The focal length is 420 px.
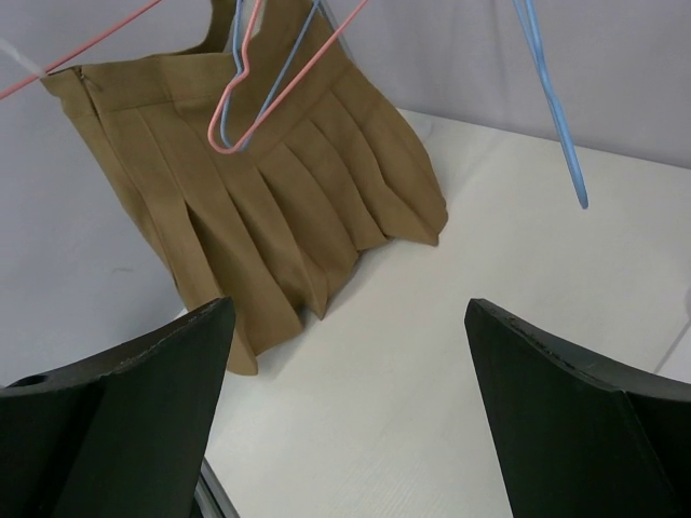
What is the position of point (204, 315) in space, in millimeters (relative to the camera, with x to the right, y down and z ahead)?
(-37, 23, 122)

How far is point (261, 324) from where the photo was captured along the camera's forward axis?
59.8 cm

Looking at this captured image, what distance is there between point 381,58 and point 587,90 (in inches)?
16.07

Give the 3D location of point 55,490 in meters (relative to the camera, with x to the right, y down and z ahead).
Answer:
(-0.043, 0.040, 0.065)

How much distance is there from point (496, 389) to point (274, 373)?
551 millimetres

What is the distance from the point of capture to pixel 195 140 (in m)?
0.519

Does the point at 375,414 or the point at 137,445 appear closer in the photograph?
the point at 137,445

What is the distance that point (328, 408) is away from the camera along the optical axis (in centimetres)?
56.0

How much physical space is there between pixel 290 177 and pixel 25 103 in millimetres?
396

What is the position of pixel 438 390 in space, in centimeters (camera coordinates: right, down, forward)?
(12.2, 19.0, 51.1)

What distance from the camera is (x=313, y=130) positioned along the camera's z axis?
59.9cm

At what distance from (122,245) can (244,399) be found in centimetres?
38.0

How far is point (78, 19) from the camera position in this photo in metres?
0.634

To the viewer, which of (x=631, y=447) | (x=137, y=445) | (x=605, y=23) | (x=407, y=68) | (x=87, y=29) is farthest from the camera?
(x=407, y=68)

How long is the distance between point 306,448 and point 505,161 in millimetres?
505

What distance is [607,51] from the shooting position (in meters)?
0.527

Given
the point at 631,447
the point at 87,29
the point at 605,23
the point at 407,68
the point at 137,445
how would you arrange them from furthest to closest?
the point at 407,68
the point at 87,29
the point at 605,23
the point at 137,445
the point at 631,447

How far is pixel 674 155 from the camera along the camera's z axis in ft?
1.842

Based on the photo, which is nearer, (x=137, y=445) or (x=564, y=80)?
(x=137, y=445)

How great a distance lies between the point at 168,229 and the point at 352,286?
279mm

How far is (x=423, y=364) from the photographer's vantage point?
539mm

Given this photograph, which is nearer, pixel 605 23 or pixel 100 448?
pixel 100 448

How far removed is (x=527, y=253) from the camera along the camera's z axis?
0.567m
